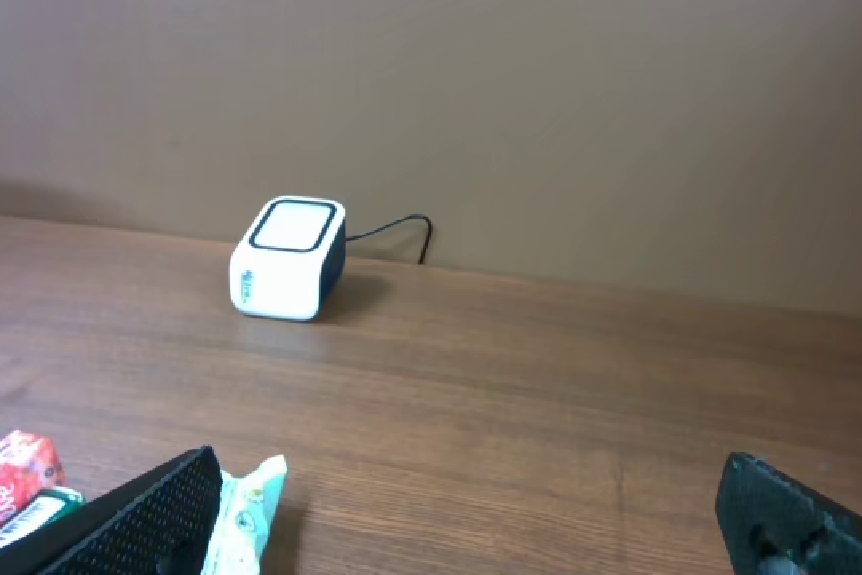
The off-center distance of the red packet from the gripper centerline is 9in left.
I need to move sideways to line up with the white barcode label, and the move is 8in left.
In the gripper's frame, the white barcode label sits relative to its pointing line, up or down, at 5in down.
